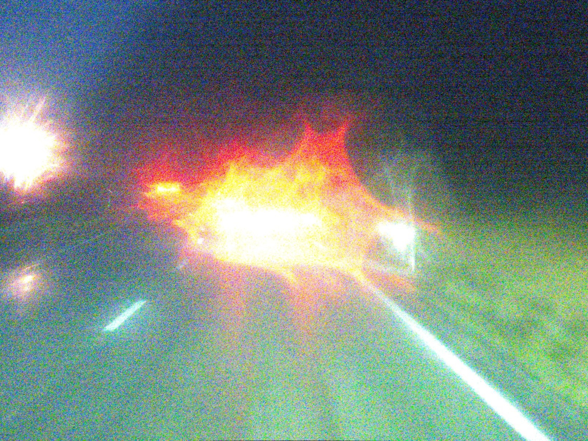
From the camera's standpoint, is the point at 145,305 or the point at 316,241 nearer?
the point at 145,305

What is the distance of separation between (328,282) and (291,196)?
6.45 feet

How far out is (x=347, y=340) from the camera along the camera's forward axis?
13736 millimetres

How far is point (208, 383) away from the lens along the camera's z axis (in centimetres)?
1030

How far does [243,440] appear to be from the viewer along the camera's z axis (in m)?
7.82

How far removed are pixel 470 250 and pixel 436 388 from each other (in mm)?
15154

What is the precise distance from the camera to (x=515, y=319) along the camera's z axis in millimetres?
13823

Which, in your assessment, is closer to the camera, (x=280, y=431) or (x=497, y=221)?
(x=280, y=431)

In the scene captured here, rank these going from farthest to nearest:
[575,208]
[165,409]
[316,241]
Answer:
[316,241], [575,208], [165,409]

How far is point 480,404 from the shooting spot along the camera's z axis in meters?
9.53

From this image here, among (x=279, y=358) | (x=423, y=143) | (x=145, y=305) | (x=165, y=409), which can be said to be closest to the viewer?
(x=165, y=409)

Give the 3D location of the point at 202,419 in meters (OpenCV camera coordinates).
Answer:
(-0.64, 1.38, 8.78)

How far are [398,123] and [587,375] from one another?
4465cm

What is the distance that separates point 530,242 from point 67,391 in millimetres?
13182

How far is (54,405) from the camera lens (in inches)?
363

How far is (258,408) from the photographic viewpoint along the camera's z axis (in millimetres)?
9096

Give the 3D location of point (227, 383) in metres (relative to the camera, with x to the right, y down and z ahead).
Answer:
(-0.55, 1.32, 10.30)

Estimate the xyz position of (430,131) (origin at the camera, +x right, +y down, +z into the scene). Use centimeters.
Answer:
(554, -359, 5105)

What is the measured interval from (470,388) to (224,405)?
2004 millimetres

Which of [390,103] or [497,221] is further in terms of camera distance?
[390,103]

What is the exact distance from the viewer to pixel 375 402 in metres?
9.33

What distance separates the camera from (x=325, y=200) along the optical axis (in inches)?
1054

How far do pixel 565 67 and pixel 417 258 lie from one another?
8158 mm
